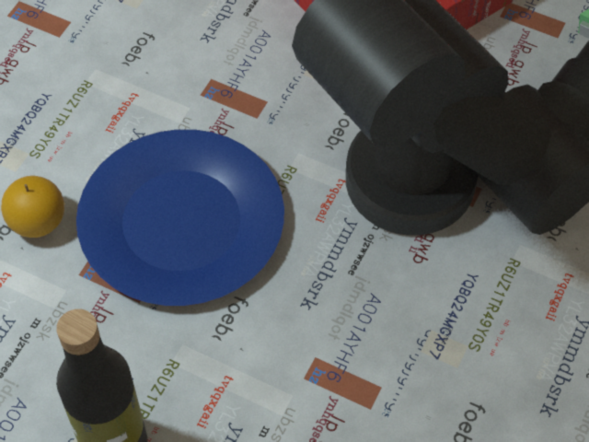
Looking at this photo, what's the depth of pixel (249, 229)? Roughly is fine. 1.2 m
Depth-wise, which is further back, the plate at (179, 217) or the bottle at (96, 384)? the plate
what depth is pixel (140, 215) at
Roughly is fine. 1.3 m
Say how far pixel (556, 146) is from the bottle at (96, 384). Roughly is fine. 0.5 m
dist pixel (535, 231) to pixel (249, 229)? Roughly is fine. 0.3 m
